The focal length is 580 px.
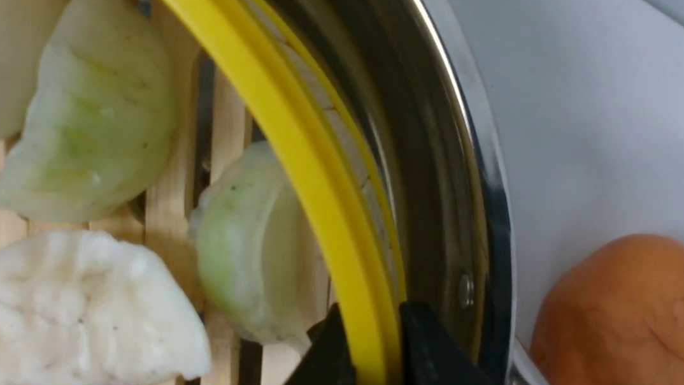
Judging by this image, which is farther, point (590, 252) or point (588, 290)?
point (590, 252)

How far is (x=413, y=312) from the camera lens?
10.8cm

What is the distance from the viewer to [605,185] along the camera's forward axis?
0.20 metres

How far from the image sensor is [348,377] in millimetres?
86

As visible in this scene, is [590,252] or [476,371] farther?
[590,252]

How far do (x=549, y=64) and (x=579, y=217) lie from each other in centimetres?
5.4

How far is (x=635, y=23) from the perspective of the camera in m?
0.20

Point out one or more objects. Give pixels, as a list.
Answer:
- pot wall [449,146]

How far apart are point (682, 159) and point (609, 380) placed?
0.09 meters

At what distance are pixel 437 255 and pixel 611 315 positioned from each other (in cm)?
5.9

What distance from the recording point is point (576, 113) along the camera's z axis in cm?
19.9

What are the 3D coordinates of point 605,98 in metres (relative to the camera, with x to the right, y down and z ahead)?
(0.091, -0.032, 0.198)

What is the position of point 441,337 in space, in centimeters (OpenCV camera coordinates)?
(1.7, 2.5, 9.7)

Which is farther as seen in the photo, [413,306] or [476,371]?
[413,306]

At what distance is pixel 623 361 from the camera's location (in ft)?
0.50

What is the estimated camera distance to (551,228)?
201 mm

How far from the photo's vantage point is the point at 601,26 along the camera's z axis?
19.8 cm
